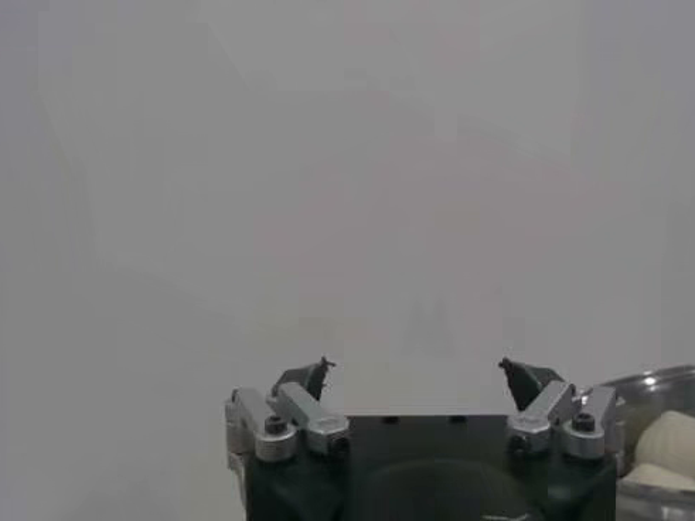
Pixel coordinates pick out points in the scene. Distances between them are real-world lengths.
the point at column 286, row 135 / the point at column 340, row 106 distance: 70mm.
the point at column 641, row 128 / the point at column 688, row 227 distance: 147mm.
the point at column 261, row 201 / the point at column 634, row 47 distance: 514mm.
